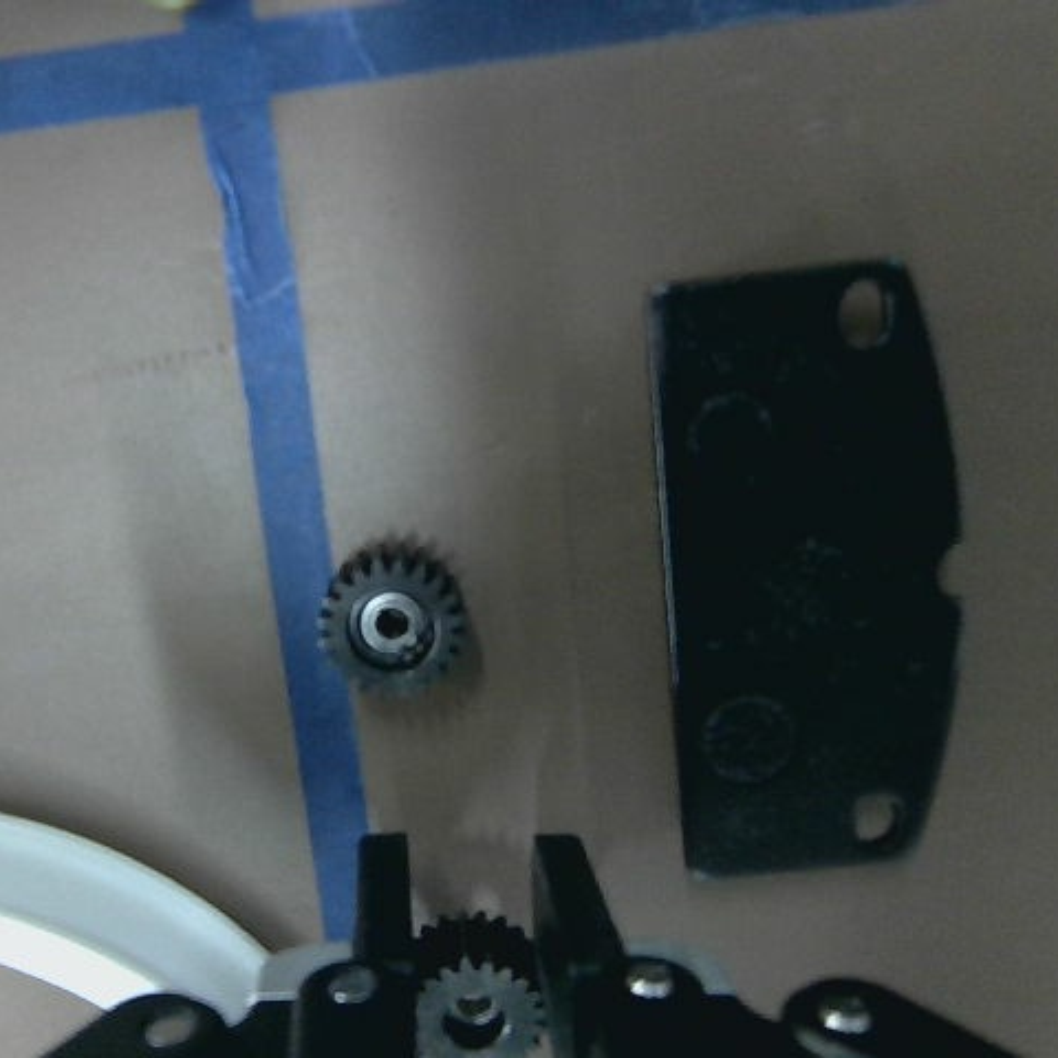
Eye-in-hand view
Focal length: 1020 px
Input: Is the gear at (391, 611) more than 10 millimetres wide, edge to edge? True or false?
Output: True.
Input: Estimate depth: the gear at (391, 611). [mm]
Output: 152 millimetres.
